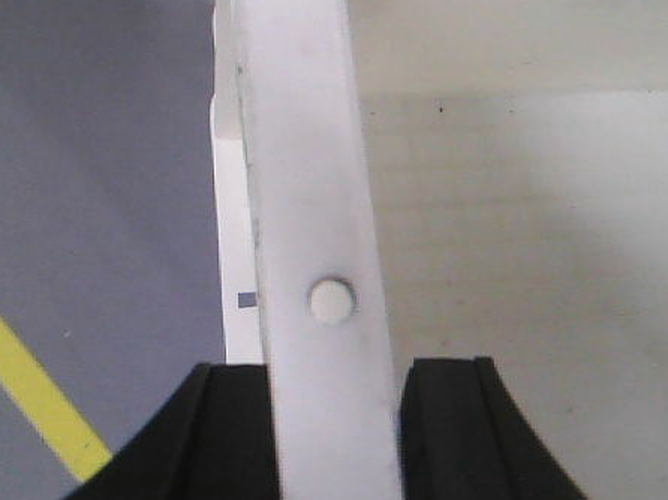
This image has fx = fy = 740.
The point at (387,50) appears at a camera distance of 30 centimeters.
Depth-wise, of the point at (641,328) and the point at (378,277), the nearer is the point at (378,277).
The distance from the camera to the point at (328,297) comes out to 10 centimeters.
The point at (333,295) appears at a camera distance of 10 centimeters.
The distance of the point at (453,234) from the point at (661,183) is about 10 centimeters.
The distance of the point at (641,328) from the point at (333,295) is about 27 centimeters.
